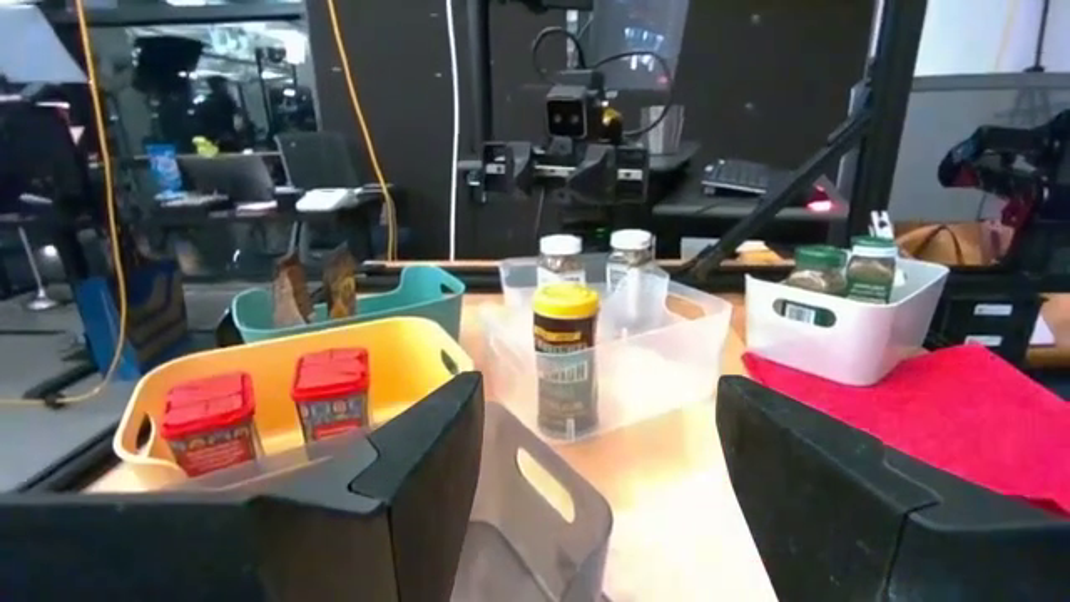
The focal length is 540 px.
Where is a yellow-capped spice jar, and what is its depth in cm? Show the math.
Location: (565, 300)
Opposite edges: (565, 283), (565, 438)
Size in pixels = 438 − 283 = 155 px
Actual size ≈ 11.9 cm
Distance = focal length × actual size ÷ size in pixels = 540 × 11.9 ÷ 155 = 41.5 cm
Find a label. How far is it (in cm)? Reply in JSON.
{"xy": [997, 310], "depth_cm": 71.6}
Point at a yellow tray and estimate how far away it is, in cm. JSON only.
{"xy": [418, 357], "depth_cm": 45.6}
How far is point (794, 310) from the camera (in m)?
0.50
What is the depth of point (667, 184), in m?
1.13
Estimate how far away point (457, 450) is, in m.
0.08
